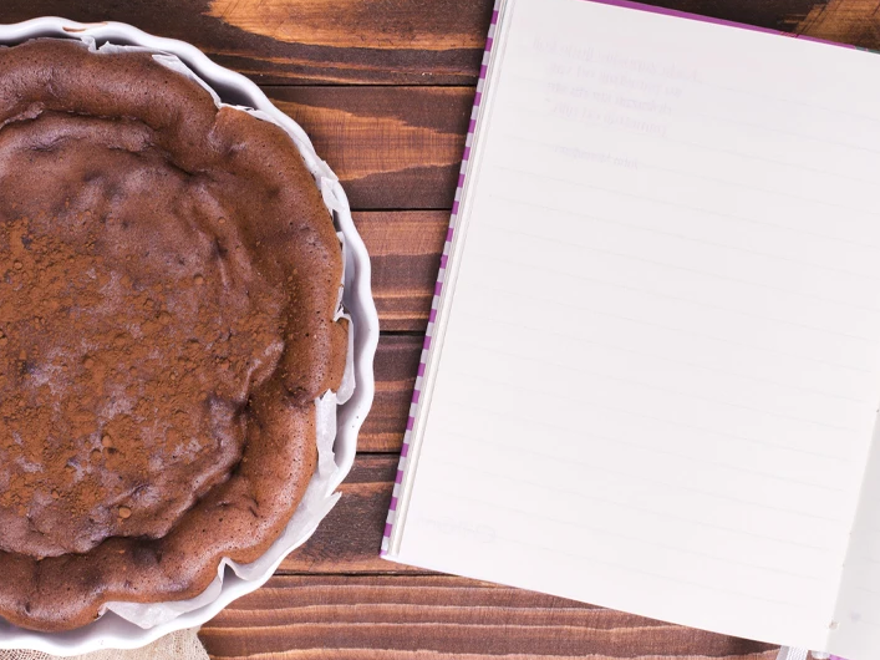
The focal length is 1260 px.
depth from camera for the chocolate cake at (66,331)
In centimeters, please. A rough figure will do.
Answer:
~40 cm
